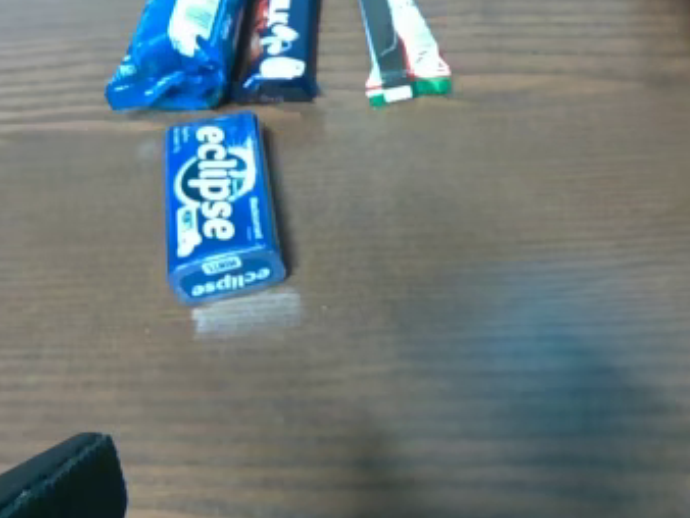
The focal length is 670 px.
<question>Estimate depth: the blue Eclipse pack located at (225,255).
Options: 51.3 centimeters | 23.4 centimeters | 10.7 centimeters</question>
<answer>23.4 centimeters</answer>
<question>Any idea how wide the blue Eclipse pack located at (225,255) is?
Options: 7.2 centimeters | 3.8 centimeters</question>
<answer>3.8 centimeters</answer>
